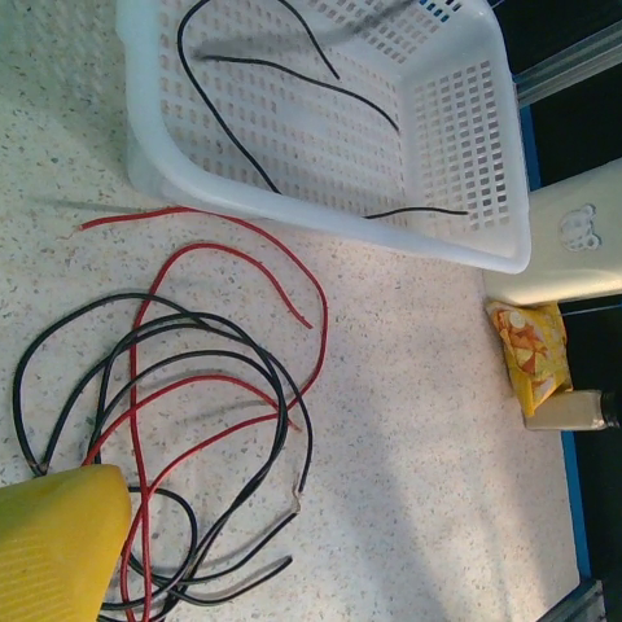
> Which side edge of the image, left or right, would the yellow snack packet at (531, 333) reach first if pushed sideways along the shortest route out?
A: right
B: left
A
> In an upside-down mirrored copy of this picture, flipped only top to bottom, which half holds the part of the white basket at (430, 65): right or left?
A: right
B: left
A
